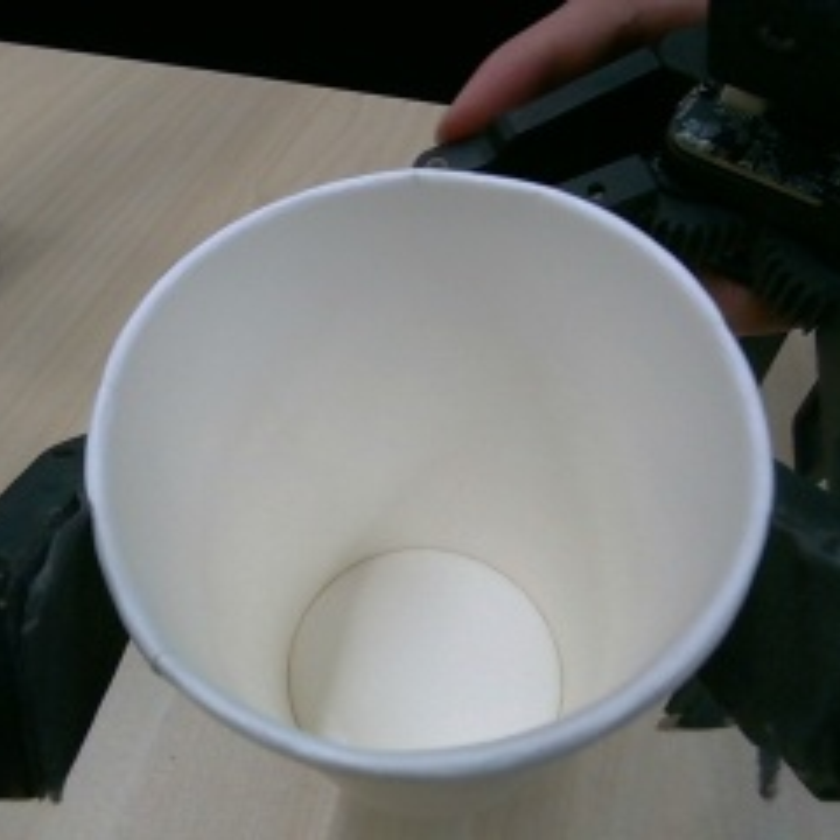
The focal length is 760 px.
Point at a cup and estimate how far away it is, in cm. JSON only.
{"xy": [414, 456], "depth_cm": 12.2}
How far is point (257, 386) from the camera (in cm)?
9.9
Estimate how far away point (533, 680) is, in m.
0.130
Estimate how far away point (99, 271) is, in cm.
32.1
